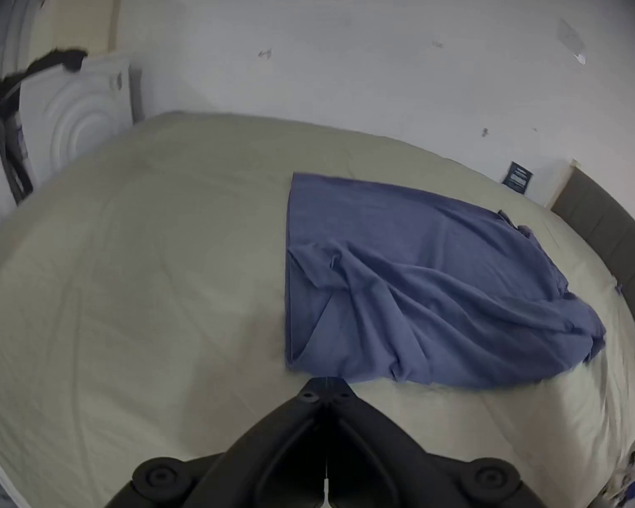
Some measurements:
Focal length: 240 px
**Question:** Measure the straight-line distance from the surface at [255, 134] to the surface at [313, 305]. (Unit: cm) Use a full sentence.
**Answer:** The distance of the surface at [255, 134] from the surface at [313, 305] is about 54.2 cm.

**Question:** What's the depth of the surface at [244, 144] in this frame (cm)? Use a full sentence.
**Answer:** The surface at [244, 144] has a depth from the camera of 48.9 cm.

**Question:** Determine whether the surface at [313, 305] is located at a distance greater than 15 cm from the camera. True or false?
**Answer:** true

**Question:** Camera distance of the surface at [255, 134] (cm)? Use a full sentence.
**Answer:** The z-distance from the camera to the surface at [255, 134] is 57.3 cm.

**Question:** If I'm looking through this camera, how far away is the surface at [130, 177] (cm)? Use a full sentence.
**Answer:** Measured from the camera, the surface at [130, 177] is 33.4 cm away.

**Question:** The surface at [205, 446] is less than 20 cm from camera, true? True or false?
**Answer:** true

